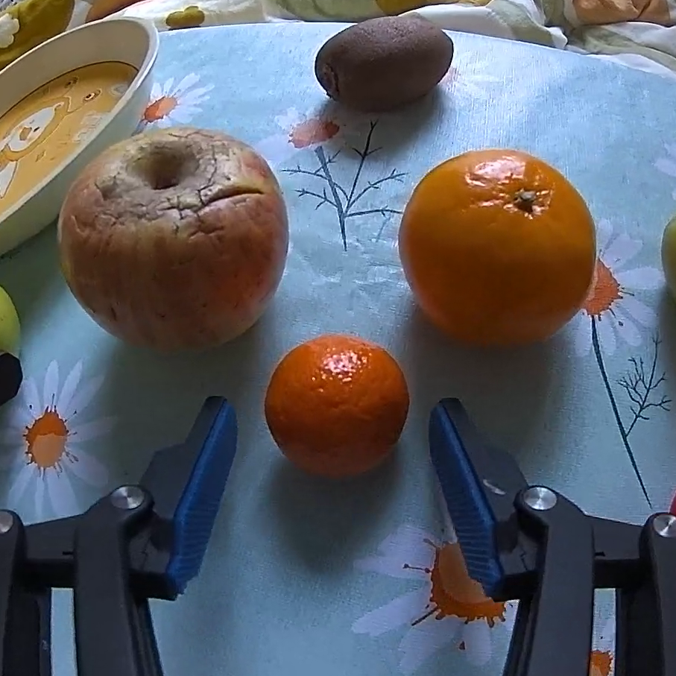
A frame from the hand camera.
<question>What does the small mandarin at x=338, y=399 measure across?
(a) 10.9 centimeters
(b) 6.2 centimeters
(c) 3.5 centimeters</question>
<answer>(c) 3.5 centimeters</answer>
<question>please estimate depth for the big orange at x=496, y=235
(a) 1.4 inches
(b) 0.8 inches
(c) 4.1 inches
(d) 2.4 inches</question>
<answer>(c) 4.1 inches</answer>
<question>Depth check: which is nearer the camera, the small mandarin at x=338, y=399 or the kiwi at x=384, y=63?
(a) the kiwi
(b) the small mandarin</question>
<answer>(b) the small mandarin</answer>
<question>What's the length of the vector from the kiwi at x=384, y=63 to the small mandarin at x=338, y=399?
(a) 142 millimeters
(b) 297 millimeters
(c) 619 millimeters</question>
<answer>(a) 142 millimeters</answer>
